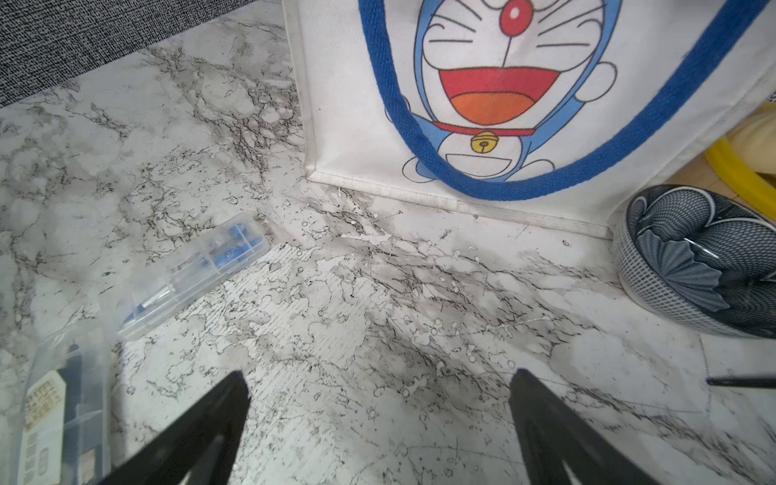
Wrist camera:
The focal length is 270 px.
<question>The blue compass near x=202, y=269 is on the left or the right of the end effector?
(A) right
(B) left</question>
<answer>B</answer>
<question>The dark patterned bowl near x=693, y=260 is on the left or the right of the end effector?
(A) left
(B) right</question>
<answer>B</answer>
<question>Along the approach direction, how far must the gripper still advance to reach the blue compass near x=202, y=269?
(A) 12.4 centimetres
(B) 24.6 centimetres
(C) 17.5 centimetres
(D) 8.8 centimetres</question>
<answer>A</answer>
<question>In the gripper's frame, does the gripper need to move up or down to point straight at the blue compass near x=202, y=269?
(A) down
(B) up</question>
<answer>A</answer>
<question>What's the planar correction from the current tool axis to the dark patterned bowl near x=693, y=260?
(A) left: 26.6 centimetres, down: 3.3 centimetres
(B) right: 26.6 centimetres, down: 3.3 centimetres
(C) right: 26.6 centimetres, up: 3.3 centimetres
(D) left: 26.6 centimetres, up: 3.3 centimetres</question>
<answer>B</answer>
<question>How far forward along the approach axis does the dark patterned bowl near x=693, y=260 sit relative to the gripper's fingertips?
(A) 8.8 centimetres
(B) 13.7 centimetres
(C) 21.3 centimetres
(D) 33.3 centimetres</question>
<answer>B</answer>
